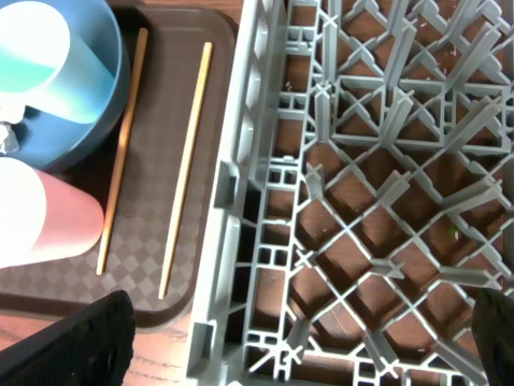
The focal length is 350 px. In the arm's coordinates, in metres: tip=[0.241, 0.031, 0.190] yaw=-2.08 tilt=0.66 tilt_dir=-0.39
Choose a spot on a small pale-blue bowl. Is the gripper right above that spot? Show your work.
Small pale-blue bowl: at (58, 141)
Where the gripper would land: (318, 289)
Offset right in the image ≈ -0.247 m
Offset up in the image ≈ 0.132 m
Image right, in the arm's axes = (cos(yaw), sin(yaw)) = (cos(-2.08), sin(-2.08)) = (-0.487, -0.873)
Image up, in the arm's axes = (-sin(yaw), cos(yaw)) = (0.873, -0.487)
Move = offset right × image right + offset up × image up = -0.247 × (-0.487, -0.873) + 0.132 × (0.873, -0.487) = (0.236, 0.151) m
Target = tip + move = (0.241, 0.031) + (0.236, 0.151) = (0.477, 0.182) m
Length of the move = √(0.236² + 0.151²) = 0.280 m
Lined up (within 0.02 m)? 0.280 ≥ 0.02, so no
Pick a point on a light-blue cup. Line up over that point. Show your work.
Light-blue cup: at (37, 65)
Where the gripper would land: (318, 289)
Offset right in the image ≈ -0.233 m
Offset up in the image ≈ 0.181 m
Image right, in the arm's axes = (cos(yaw), sin(yaw)) = (cos(-2.08), sin(-2.08)) = (-0.487, -0.873)
Image up, in the arm's axes = (-sin(yaw), cos(yaw)) = (0.873, -0.487)
Move = offset right × image right + offset up × image up = -0.233 × (-0.487, -0.873) + 0.181 × (0.873, -0.487) = (0.271, 0.115) m
Target = tip + move = (0.241, 0.031) + (0.271, 0.115) = (0.512, 0.146) m
Length of the move = √(0.271² + 0.115²) = 0.294 m
Lined up already (within 0.02 m)? 0.294 ≥ 0.02, so no
